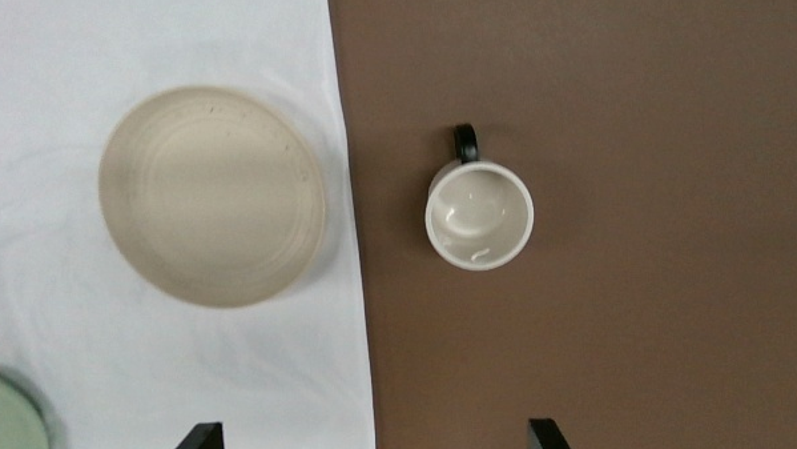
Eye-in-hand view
Prompt: Report the 3D vector pointing from the gripper's fingertips to the cup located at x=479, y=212. Axes: x forward, y left, z up. Units: cm.
Response: 38.1, -8.4, 9.1

Prompt: What are the components, in cm, of the vector that starts at the fingertips and ends at the handle? Use camera axes x forward, y left, z up.
Response: 31.7, -6.2, 16.0

